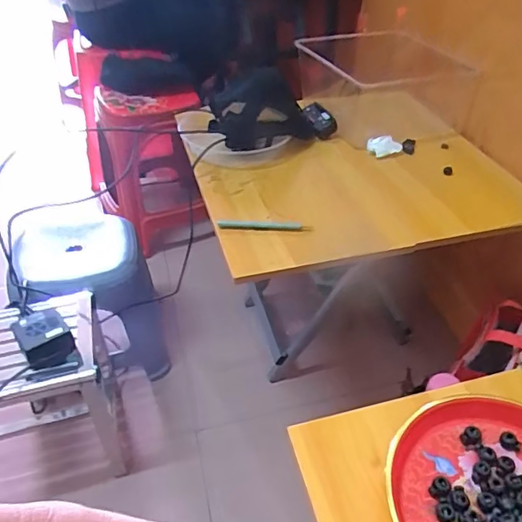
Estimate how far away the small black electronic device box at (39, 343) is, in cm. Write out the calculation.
Opposite edges: (31, 312), (58, 366)
Real size ~ 9.9 cm
Apparent size = sqrt((58 - 31)**2 + (366 - 312)**2) = 60 px
Focal length ~ 510 px
Depth = focal length * real size / apparent size = 510 * 9.9 / 60 = 84.2 cm
